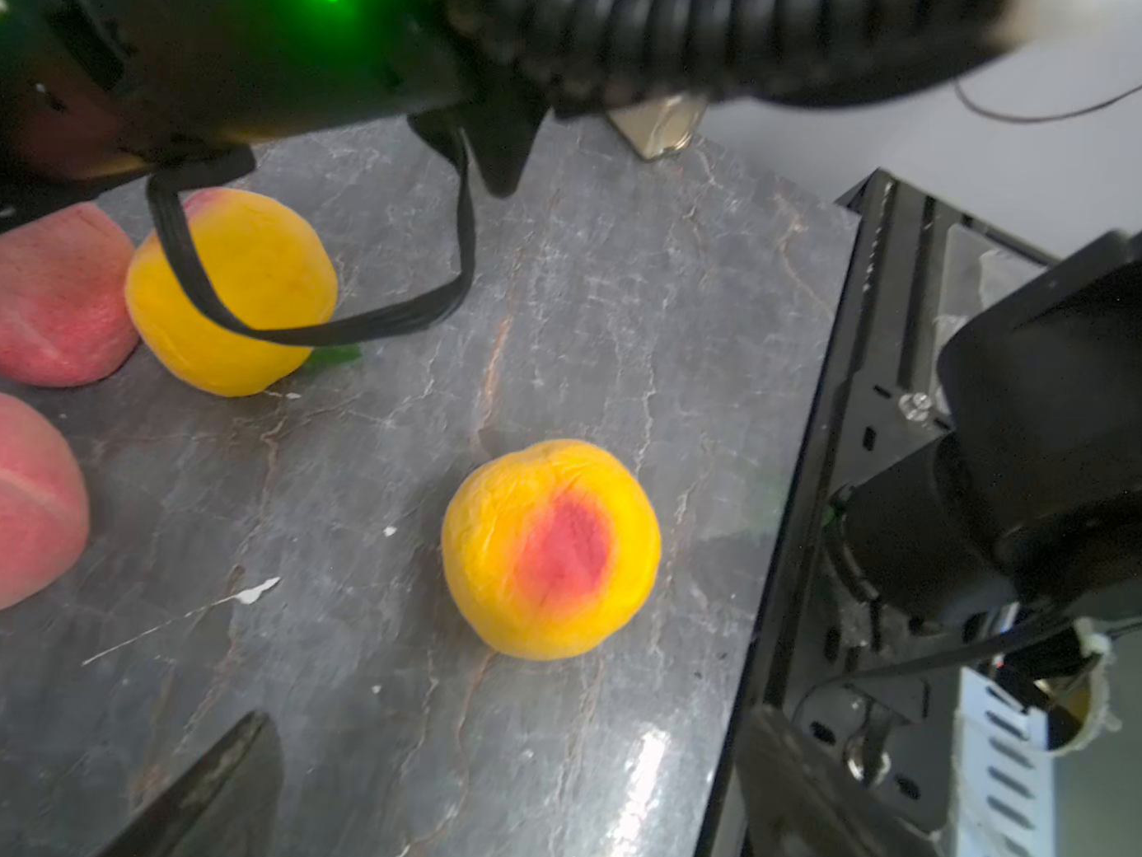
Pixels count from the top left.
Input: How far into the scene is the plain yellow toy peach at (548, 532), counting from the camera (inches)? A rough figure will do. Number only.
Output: 7
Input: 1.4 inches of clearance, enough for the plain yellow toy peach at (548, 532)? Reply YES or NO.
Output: NO
